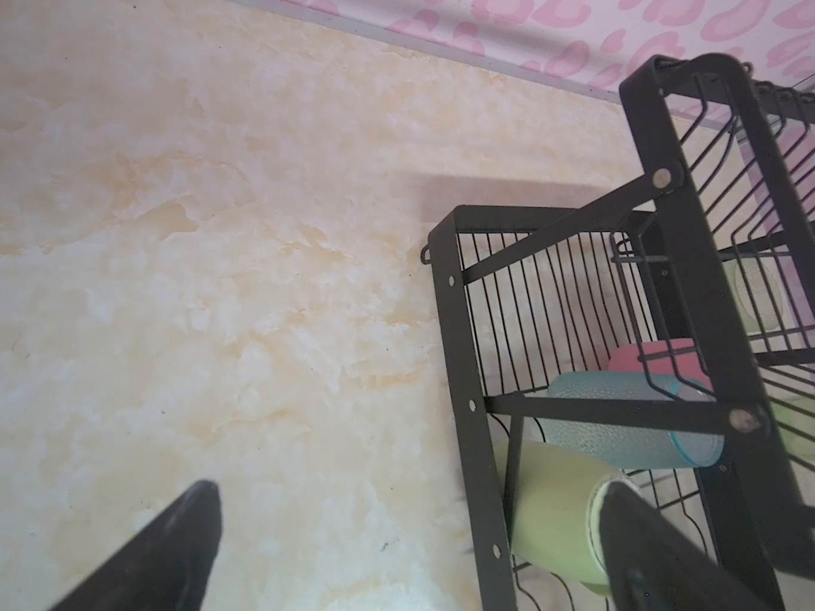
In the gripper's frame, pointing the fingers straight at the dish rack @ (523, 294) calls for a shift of 13.0 cm to the right and 12.2 cm down.
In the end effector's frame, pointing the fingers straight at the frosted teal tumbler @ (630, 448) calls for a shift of 17.2 cm to the right and 15.6 cm down.
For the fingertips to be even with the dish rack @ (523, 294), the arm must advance 31.3 cm.
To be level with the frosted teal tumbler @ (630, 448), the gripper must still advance 15.1 cm.
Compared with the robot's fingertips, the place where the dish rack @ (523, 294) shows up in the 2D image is higher.
